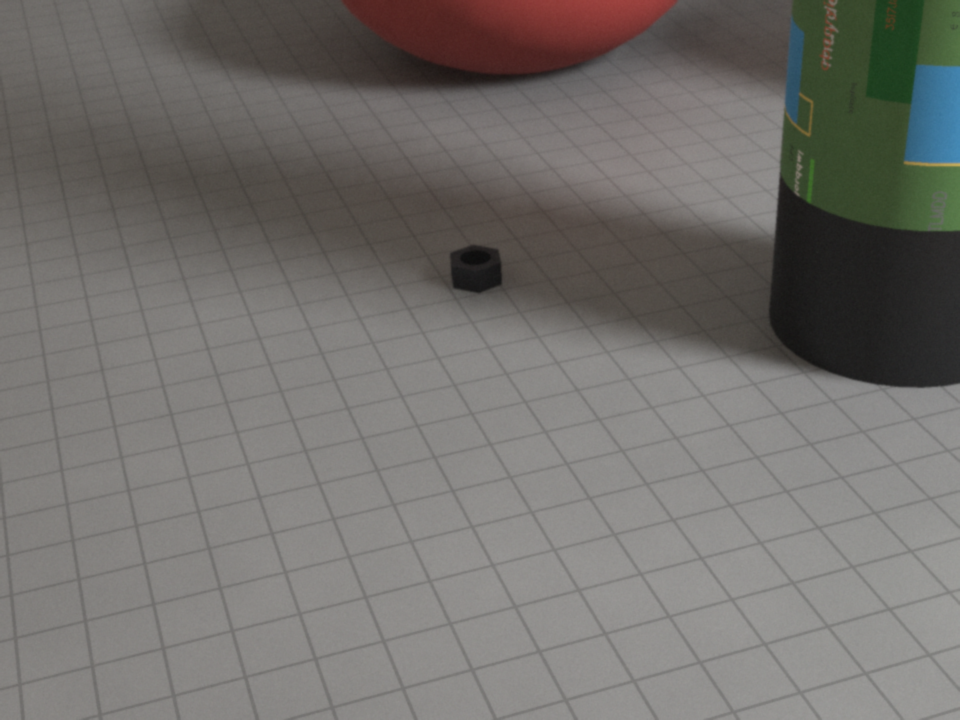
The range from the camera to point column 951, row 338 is 32 centimetres.
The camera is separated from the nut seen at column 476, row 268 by 37 centimetres.
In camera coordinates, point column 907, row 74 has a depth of 29 centimetres.
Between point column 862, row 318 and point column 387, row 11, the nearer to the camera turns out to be point column 862, row 318.
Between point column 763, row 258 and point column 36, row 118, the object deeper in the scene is point column 36, row 118.
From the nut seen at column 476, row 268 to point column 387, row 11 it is 14 centimetres.
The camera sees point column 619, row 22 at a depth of 47 centimetres.
